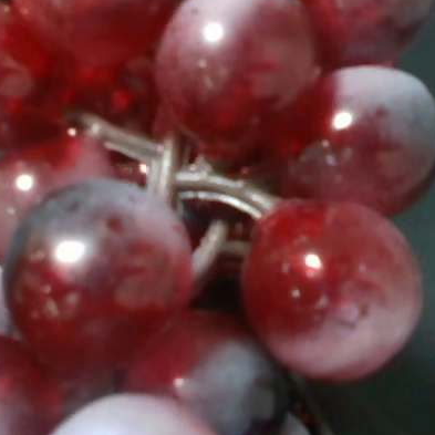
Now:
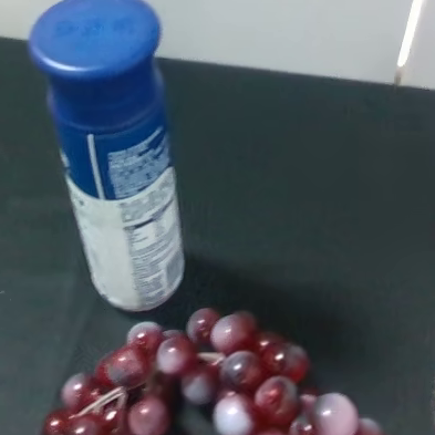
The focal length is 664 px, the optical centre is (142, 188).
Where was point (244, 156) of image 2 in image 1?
out of view
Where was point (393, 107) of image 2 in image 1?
out of view
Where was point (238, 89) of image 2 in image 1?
out of view
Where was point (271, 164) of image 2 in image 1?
out of view
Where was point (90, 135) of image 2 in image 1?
out of view
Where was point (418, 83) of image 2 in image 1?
out of view
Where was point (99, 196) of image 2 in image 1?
out of view
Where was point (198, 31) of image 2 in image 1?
out of view
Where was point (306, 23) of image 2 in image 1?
out of view
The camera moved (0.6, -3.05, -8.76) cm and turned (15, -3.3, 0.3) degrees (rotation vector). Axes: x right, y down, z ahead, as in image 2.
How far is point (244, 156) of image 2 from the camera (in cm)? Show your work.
In image 1: out of view, so can't triangulate
Depth by eye ≈ 44.5 cm
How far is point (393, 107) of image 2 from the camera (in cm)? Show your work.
In image 1: out of view, so can't triangulate
Depth by eye ≈ 46.1 cm
